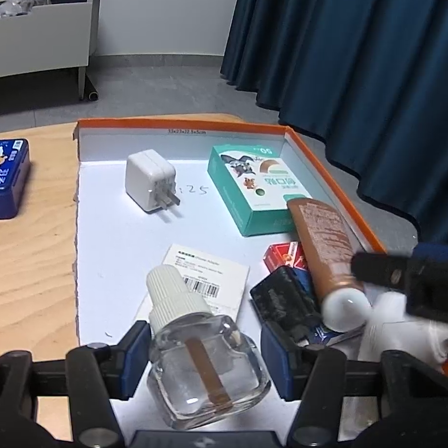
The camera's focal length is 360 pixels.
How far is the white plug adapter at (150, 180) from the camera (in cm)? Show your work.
True size ≈ 5.3 cm
Edge pixels: (146, 149), (154, 211)
Size in pixels = √((154 − 146)² + (211 − 149)²) = 63 px
Distance from the camera = focal length × true size ÷ size in pixels = 360 × 5.3 ÷ 63 = 30.3 cm
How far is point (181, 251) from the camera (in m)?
0.25
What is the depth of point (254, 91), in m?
1.59
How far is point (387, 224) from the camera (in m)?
1.04
